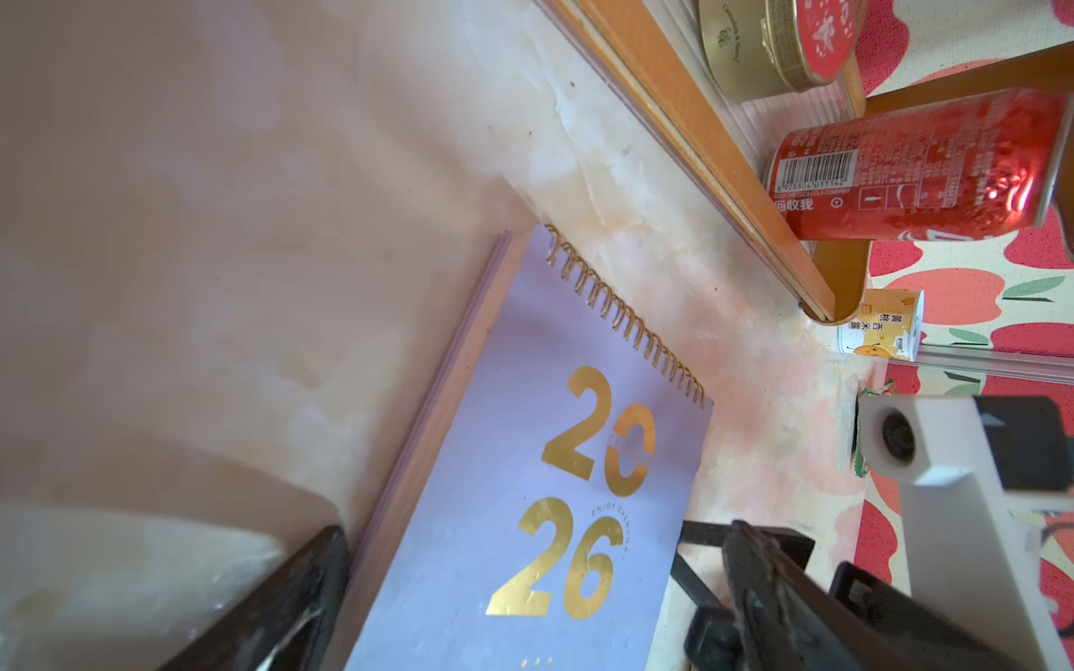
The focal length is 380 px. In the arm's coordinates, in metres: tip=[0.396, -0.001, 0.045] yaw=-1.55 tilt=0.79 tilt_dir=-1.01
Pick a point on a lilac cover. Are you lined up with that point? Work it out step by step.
Lilac cover: pixel (464, 548)
Going straight down, the gripper lands at: (494, 512)
Gap right in the image ≈ -0.009 m
Gap up in the image ≈ -0.006 m
Image right, in the arm's axes = (cos(yaw), sin(yaw)) = (cos(-1.55), sin(-1.55)) = (0.021, -1.000)
Image up, in the arm's axes = (-sin(yaw), cos(yaw)) = (1.000, 0.021)
Move = gap right · image right + gap up · image up = -0.009 · (0.021, -1.000) + (-0.006) · (1.000, 0.021) = (-0.006, 0.009) m
New position = tip + move = (0.396, -0.001) + (-0.006, 0.009) = (0.390, 0.008) m
Distance to move = √((-0.006)² + 0.009²) = 0.011 m
Lined up (within 0.02 m)? 0.011 < 0.02, so yes
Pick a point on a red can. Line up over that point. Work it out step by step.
Red can: pixel (945, 171)
Going straight down, the gripper lands at: (494, 512)
Gap right in the image ≈ 0.208 m
Gap up in the image ≈ 0.112 m
Image right, in the arm's axes = (cos(yaw), sin(yaw)) = (cos(-1.55), sin(-1.55)) = (0.021, -1.000)
Image up, in the arm's axes = (-sin(yaw), cos(yaw)) = (1.000, 0.021)
Move = gap right · image right + gap up · image up = 0.208 · (0.021, -1.000) + 0.112 · (1.000, 0.021) = (0.116, -0.206) m
New position = tip + move = (0.396, -0.001) + (0.116, -0.206) = (0.512, -0.207) m
Distance to move = √(0.116² + (-0.206)²) = 0.236 m
Already lined up (within 0.02 m)? 0.236 ≥ 0.02, so no
